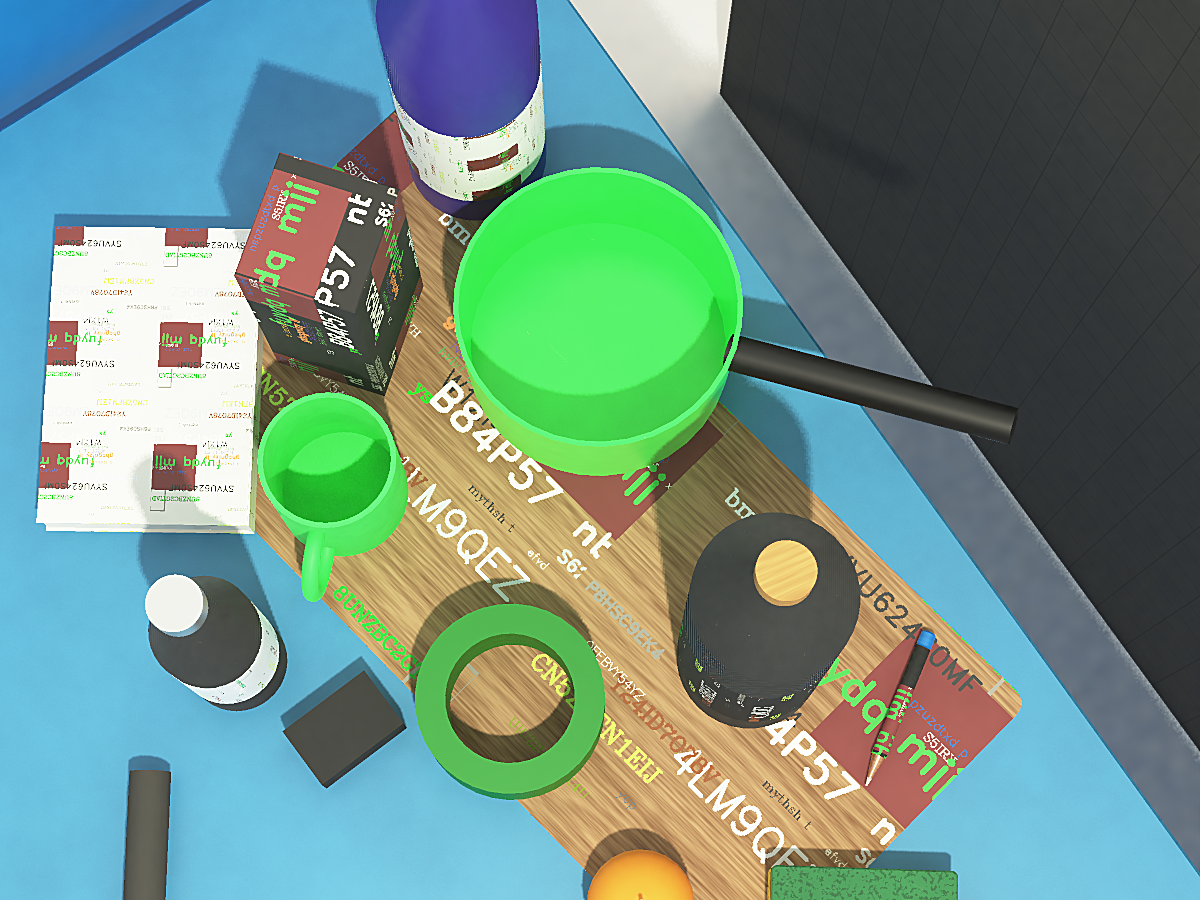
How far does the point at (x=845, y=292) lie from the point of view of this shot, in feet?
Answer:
8.1 ft
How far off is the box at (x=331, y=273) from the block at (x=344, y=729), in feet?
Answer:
0.9 ft
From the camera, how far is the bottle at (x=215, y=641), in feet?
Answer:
4.4 ft
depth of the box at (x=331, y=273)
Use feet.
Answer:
4.4 ft
